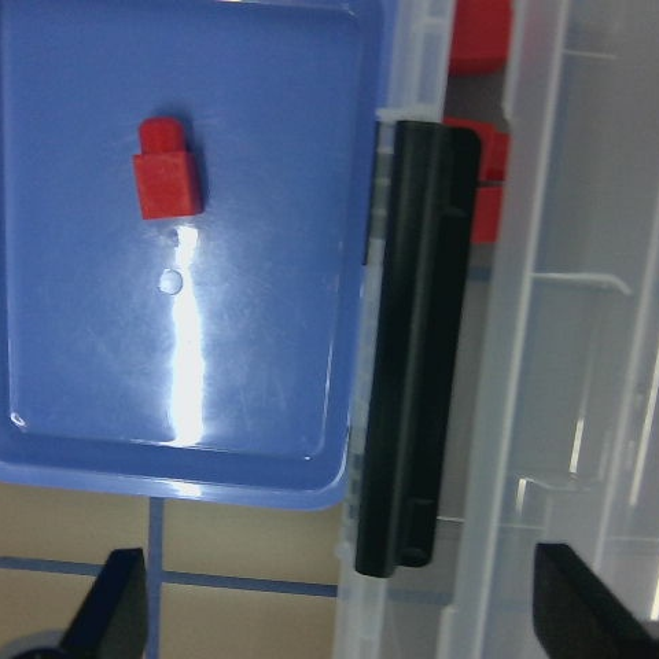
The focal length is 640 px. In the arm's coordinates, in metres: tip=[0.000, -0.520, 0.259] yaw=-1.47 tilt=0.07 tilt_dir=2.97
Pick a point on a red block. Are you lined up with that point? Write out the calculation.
Red block: pixel (165, 170)
Going straight down, the gripper lands at: (316, 345)
Offset right in the image: about -0.086 m
Offset up in the image: about 0.111 m
Image right, in the arm's axes = (cos(yaw), sin(yaw)) = (cos(-1.47), sin(-1.47)) = (0.101, -0.995)
Image up, in the arm's axes = (-sin(yaw), cos(yaw)) = (0.995, 0.101)
Move = offset right * image right + offset up * image up = -0.086 * (0.101, -0.995) + 0.111 * (0.995, 0.101) = (0.102, 0.097) m
New position = tip + move = (0.000, -0.520) + (0.102, 0.097) = (0.102, -0.423) m
Distance to move = sqrt(0.102^2 + 0.097^2) = 0.141 m
Lined up (within 0.02 m)? 0.141 >= 0.02, so no
